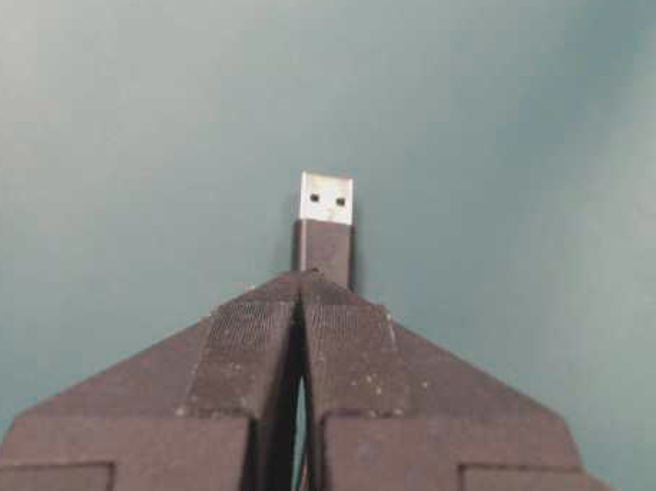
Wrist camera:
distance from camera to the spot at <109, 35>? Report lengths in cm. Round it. Estimated at 21 cm.
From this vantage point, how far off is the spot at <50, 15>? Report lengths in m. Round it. Roughly 0.21 m from the viewpoint.
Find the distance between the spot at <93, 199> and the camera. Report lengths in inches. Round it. 8 in from the camera.
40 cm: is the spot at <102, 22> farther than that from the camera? No.
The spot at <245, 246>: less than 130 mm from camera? No.
